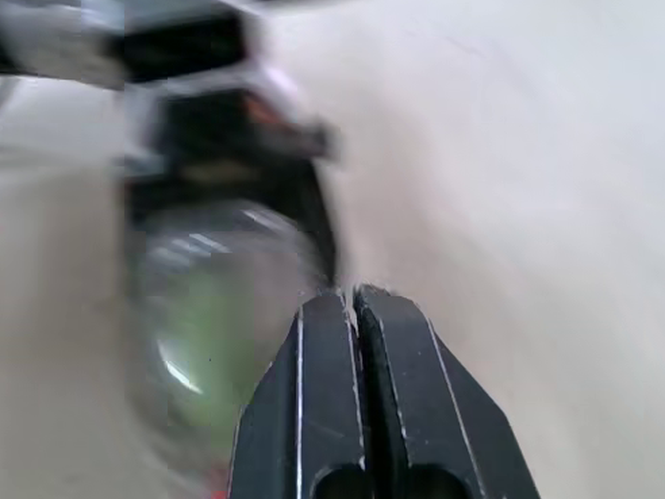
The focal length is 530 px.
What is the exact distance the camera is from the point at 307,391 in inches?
2.54

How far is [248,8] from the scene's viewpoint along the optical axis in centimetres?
15.0

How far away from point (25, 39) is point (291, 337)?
249 millimetres

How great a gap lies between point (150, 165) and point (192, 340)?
0.08m

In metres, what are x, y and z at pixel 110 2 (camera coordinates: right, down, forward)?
(-0.059, -0.066, 0.139)

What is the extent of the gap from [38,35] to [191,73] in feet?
0.44

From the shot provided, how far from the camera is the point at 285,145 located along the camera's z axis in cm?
18.8

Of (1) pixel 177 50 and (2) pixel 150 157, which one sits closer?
(1) pixel 177 50

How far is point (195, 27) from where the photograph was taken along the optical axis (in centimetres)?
14.4

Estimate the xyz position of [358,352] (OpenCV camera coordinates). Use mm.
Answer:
(4, 14, 74)

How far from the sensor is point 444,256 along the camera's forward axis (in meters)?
0.25

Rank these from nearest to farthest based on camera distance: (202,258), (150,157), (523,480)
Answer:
1. (523,480)
2. (202,258)
3. (150,157)

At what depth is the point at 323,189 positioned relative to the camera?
0.20 metres

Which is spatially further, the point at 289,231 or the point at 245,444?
the point at 289,231

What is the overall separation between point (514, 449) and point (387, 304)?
2.8 cm

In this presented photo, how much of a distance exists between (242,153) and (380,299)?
0.361 feet

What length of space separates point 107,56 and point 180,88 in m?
0.03

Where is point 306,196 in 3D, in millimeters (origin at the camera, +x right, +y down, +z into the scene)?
(-10, -19, 192)

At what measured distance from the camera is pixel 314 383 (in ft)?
0.22

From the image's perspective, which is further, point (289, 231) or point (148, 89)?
point (148, 89)

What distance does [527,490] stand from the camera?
58 millimetres

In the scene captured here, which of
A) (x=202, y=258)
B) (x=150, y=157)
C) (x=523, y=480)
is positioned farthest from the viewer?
(x=150, y=157)

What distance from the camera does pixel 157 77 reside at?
0.16 metres
